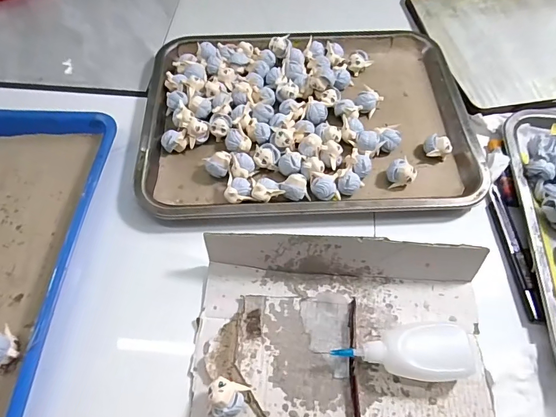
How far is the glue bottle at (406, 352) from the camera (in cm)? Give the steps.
Opposite edges: (316, 352), (475, 352)
Real size ~ 12.3 cm
Apparent size = 475 - 316 = 159 px
Focal length ~ 380 px
Depth = focal length * real size / apparent size = 380 * 12.3 / 159 = 29.4 cm
